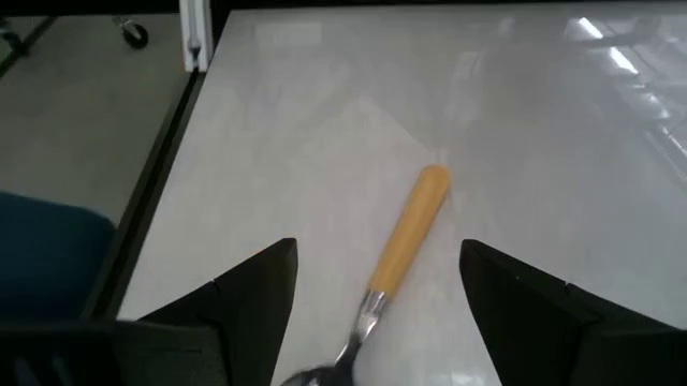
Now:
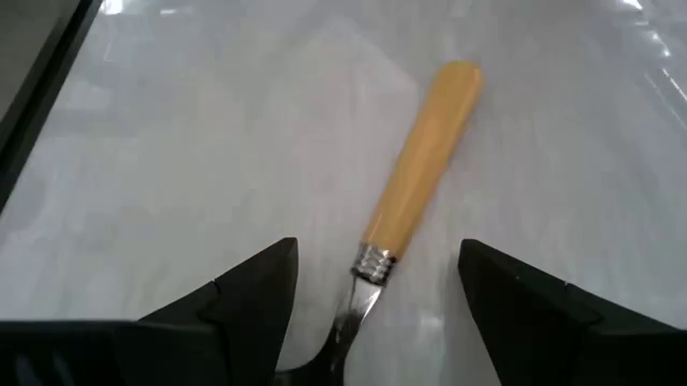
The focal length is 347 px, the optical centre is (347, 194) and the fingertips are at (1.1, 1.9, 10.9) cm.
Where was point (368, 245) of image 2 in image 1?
[370, 290]
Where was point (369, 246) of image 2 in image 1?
[371, 291]
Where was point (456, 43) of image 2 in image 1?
[445, 149]
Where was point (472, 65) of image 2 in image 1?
[446, 169]
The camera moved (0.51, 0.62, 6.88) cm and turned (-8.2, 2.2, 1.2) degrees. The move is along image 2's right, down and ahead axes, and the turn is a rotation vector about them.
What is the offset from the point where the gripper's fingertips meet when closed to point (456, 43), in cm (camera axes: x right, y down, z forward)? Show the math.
Same point in image 1: (445, 149)
Lens distortion: small
Without the rotation = (445, 149) rotated by (8.2, -2.2, -1.2) degrees = (432, 96)
Parallax in y = 96 − 43 = 53 px
Pixels from centre = 96 − 194 = -98 px
Depth = (focal length × move down − pixels from centre × move ahead) ÷ parallax = (347 × 0.62 − (-98) × 6.88) ÷ 53 = (215.14 − (-674.24)) ÷ 53 = 889.38 ÷ 53 = 16.8 cm
Right of the camera = (x − centre x) × depth ÷ focal length = (456 − 347) × 16.8 ÷ 347 = 5.3 cm
Down from the camera = (y − centre y) × depth ÷ focal length = (43 − 194) × 16.8 ÷ 347 = -7.3 cm
From the fingertips = (right, down, depth) − fingertips = (5.3, -7.3, 16.8) − (1.1, 1.9, 10.9) = (4.2, -9.2, 5.9) cm
Would the fingertips close on that exact spot? no
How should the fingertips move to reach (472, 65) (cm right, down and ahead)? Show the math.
Same point in image 1: (446, 169)
Lens distortion: small
Without the rotation = (446, 169) rotated by (8.2, -2.2, -1.2) degrees = (433, 117)
Parallax in y = 117 − 65 = 52 px
Pixels from centre = 117 − 194 = -77 px
Depth = (focal length × move down − pixels from centre × move ahead) ÷ parallax = (347 × 0.62 − (-77) × 6.88) ÷ 52 = (215.14 − (-529.76)) ÷ 52 = 744.9 ÷ 52 = 14.3 cm
Right of the camera = (x − centre x) × depth ÷ focal length = (472 − 347) × 14.3 ÷ 347 = 5.2 cm
Down from the camera = (y − centre y) × depth ÷ focal length = (65 − 194) × 14.3 ÷ 347 = -5.3 cm
From the fingertips = (right, down, depth) − fingertips = (5.2, -5.3, 14.3) − (1.1, 1.9, 10.9) = (4.1, -7.2, 3.4) cm
Would the fingertips close on that exact spot? no
